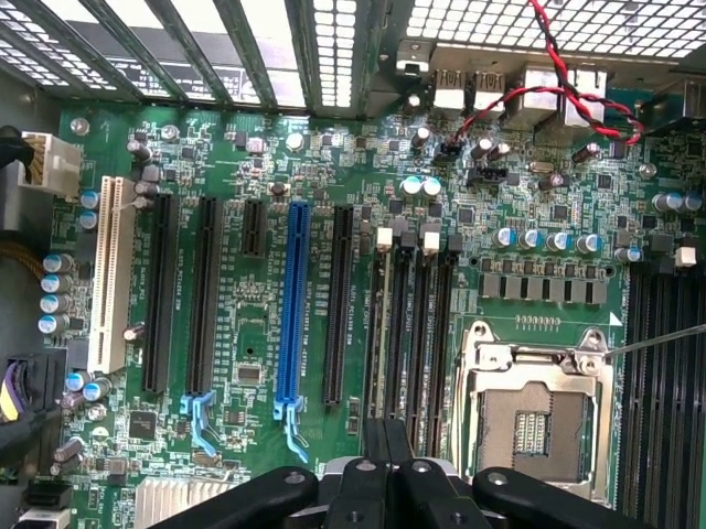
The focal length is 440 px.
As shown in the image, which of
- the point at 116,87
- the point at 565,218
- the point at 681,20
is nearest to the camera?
the point at 681,20

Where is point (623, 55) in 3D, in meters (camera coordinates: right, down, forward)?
(0.109, -0.086, 0.172)

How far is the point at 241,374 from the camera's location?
202 mm

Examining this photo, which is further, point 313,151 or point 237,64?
point 313,151

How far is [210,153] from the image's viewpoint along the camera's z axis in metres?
0.204

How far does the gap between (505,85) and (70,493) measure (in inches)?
10.76

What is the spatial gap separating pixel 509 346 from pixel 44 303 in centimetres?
21.3

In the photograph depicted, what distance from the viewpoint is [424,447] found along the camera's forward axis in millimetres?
202

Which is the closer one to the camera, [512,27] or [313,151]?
[512,27]

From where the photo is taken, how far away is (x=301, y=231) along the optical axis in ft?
0.650

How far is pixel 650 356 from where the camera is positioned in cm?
20.7

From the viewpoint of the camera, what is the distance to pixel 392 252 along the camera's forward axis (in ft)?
0.667

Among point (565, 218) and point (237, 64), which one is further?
point (565, 218)

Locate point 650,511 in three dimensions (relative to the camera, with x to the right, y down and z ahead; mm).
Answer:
(142, 116, 205)

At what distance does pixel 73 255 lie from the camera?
0.655 feet

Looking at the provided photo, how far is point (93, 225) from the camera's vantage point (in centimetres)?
19.5

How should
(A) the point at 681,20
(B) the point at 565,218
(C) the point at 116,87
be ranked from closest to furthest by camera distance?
1. (A) the point at 681,20
2. (C) the point at 116,87
3. (B) the point at 565,218

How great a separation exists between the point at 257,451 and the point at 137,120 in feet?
0.542

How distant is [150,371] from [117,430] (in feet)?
0.109

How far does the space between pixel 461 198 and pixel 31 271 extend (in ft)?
0.656

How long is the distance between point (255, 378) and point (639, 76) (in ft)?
0.709

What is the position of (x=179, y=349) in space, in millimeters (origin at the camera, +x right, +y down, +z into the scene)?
(-81, 37, 201)

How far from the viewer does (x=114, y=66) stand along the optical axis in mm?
170
